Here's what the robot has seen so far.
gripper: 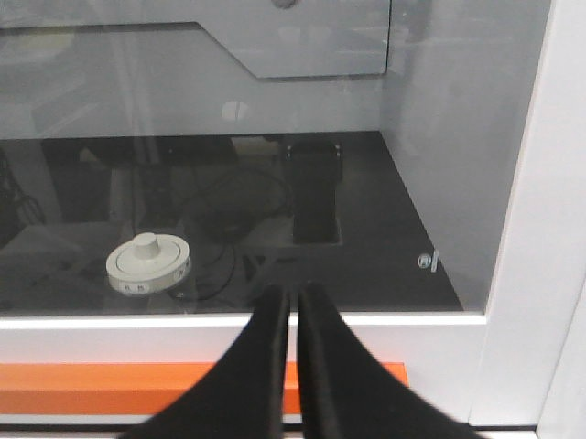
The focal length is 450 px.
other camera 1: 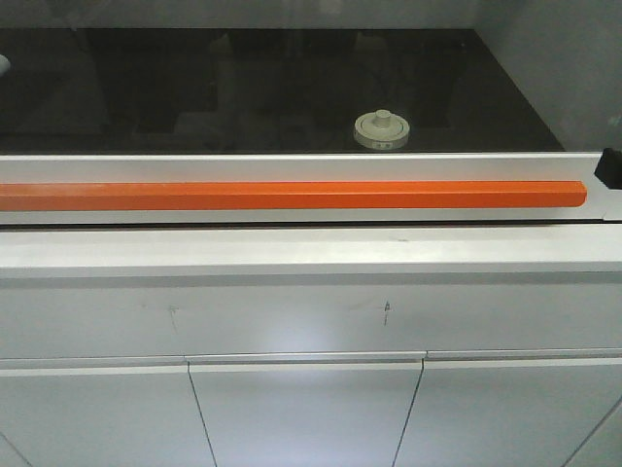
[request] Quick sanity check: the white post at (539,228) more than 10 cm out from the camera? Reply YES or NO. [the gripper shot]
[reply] YES
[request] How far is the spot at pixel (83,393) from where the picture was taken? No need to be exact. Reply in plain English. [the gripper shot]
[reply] From where the picture was taken, the spot at pixel (83,393) is about 31 cm away.
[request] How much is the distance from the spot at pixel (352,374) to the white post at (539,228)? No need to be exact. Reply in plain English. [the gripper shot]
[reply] Straight-line distance, the spot at pixel (352,374) to the white post at (539,228): 23 cm.
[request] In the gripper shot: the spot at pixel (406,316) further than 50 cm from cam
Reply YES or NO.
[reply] NO
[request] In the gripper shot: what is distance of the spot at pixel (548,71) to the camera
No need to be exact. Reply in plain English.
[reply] From the lens, the spot at pixel (548,71) is about 23 cm away.
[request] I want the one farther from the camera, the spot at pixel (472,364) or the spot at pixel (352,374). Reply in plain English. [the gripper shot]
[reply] As for the spot at pixel (472,364) and the spot at pixel (352,374), the farther away is the spot at pixel (472,364).
